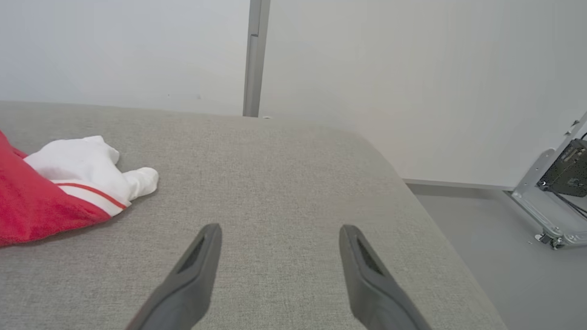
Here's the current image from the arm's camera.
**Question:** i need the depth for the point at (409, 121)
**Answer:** 83.3 centimeters

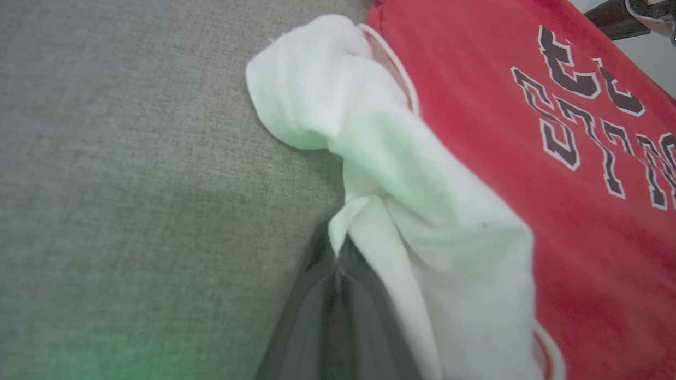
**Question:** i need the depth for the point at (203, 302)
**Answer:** 6.9 centimeters

